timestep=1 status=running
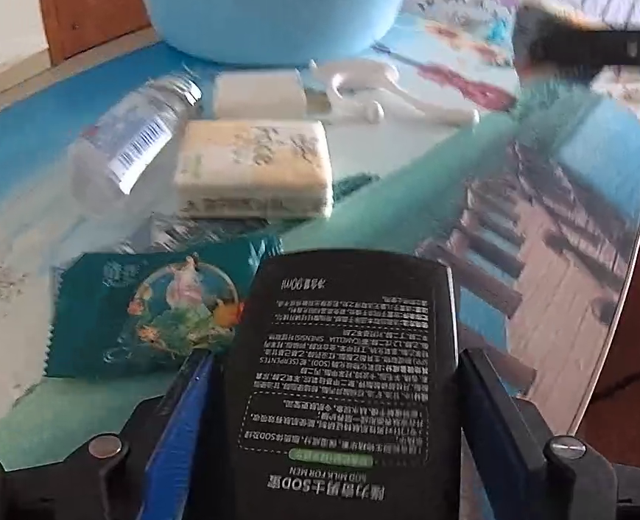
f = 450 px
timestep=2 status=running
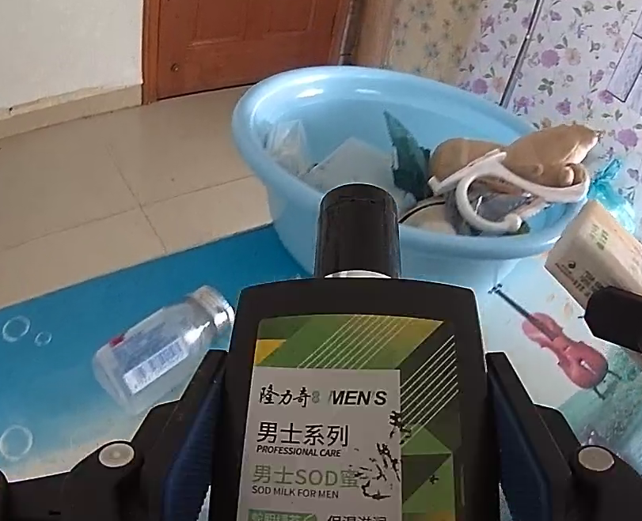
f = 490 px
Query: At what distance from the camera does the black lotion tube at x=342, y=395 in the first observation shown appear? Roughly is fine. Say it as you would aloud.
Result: ninety-seven millimetres
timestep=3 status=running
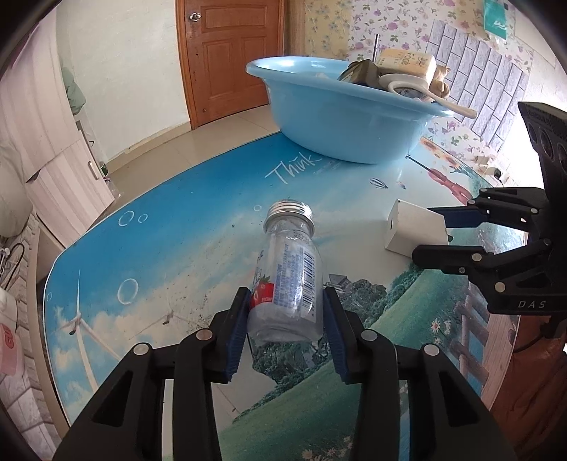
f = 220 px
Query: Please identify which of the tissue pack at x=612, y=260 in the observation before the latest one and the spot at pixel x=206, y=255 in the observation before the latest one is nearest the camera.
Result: the tissue pack at x=612, y=260 in the observation before the latest one
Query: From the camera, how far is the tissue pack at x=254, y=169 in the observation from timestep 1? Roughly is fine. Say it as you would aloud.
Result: one hundred seventy-one millimetres
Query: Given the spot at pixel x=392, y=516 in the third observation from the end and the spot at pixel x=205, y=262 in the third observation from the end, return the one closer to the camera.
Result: the spot at pixel x=392, y=516 in the third observation from the end
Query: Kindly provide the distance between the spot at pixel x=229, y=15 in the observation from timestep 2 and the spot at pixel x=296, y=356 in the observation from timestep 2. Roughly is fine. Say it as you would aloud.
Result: one thousand seven hundred fifty-four millimetres
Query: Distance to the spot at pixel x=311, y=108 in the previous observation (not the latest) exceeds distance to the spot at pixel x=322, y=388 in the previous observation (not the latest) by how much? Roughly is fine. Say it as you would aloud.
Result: two hundred seventy-eight millimetres
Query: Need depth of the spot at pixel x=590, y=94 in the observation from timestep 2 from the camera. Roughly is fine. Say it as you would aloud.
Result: one thousand two hundred seventy-one millimetres
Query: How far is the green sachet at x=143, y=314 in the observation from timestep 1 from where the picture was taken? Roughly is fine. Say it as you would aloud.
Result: one hundred forty-one millimetres
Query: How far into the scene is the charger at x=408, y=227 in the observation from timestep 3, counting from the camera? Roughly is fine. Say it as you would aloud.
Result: one hundred thirty-three millimetres
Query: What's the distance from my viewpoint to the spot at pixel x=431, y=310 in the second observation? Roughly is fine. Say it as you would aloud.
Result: one hundred ten millimetres
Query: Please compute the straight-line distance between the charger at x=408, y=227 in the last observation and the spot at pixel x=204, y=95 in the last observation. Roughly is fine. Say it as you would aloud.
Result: one thousand six hundred forty-seven millimetres
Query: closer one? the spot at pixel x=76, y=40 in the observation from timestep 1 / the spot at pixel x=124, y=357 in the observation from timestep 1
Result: the spot at pixel x=124, y=357 in the observation from timestep 1
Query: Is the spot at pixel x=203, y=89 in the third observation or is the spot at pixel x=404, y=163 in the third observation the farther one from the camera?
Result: the spot at pixel x=203, y=89 in the third observation
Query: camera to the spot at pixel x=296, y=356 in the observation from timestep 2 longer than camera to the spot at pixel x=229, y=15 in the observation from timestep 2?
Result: no
